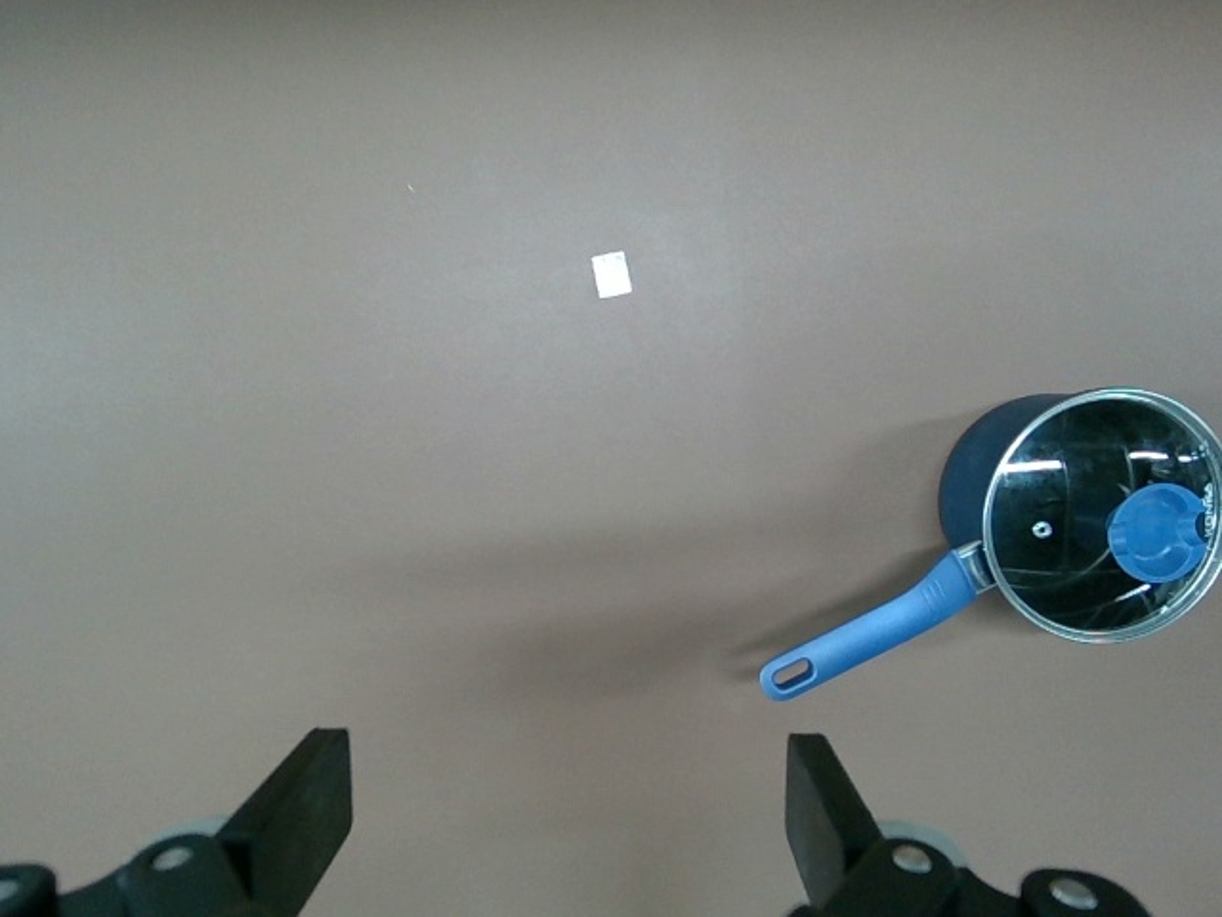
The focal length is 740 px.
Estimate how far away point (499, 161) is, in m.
0.540
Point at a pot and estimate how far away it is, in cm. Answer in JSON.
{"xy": [1106, 512], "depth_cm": 48.8}
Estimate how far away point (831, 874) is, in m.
0.118
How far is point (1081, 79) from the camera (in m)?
0.538
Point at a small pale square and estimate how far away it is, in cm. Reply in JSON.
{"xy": [611, 277], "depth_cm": 55.0}
